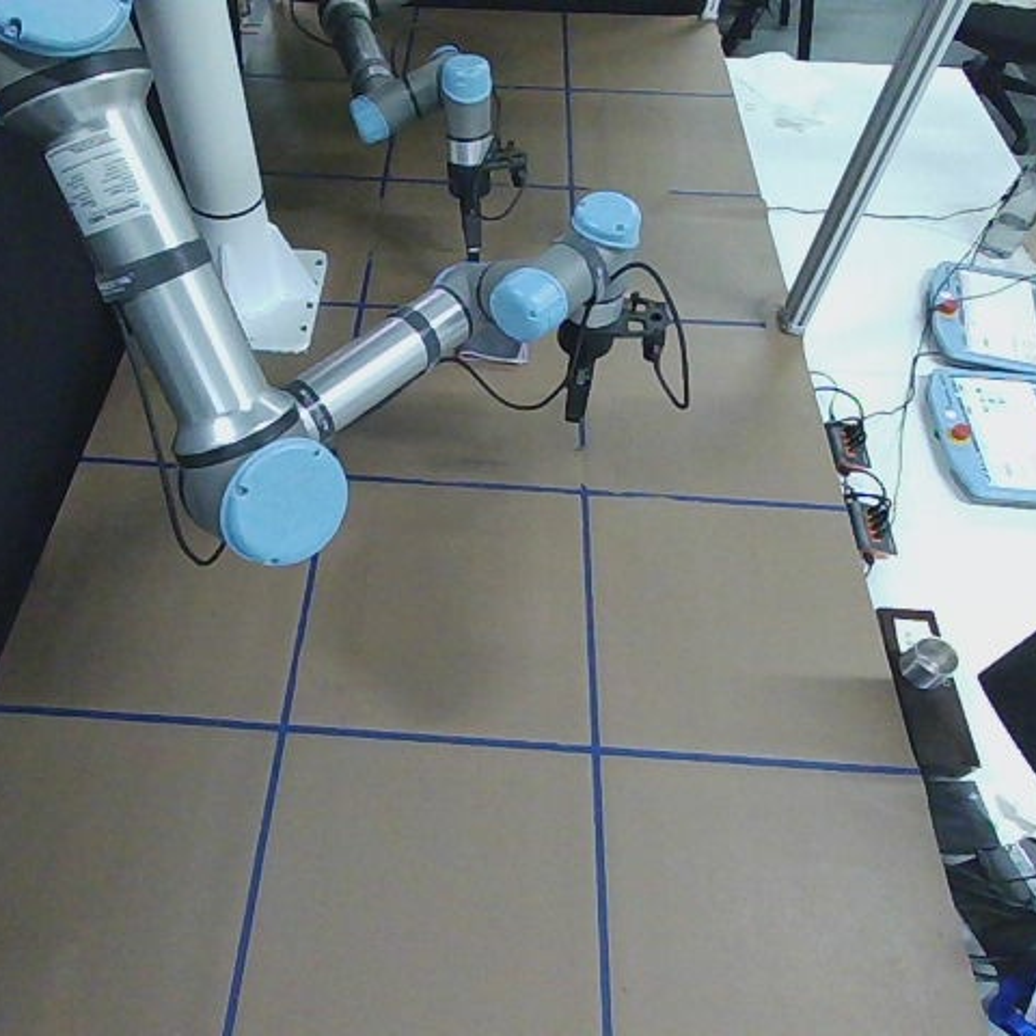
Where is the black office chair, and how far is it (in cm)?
(1000, 44), 305.6 cm
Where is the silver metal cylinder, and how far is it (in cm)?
(931, 661), 109.4 cm
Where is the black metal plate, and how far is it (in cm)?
(942, 737), 105.5 cm
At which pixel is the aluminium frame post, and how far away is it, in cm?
(879, 154), 114.2 cm
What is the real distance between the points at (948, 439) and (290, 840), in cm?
126.6
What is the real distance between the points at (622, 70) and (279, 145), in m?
0.887
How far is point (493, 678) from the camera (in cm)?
106.0
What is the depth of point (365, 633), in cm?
109.9
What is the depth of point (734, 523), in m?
1.208
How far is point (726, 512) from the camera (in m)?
1.213
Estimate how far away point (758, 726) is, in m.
1.025
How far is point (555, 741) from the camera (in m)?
1.014
